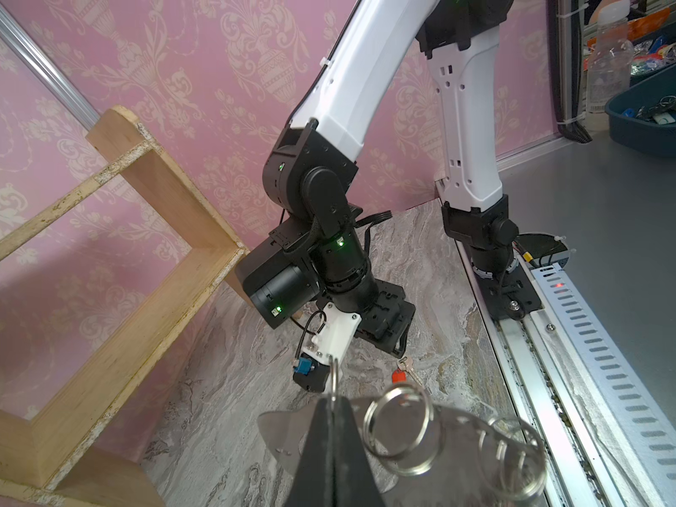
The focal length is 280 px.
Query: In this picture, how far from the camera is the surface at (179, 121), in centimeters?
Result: Looks like 70.1 centimeters.
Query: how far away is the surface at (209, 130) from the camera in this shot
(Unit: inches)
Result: 28.0 inches or so.
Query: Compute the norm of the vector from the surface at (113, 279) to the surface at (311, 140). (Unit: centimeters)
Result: I get 68.3 centimeters.
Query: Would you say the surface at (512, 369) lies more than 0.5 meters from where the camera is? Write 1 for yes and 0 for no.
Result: 0
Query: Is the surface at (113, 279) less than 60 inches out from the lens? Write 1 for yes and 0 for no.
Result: 1
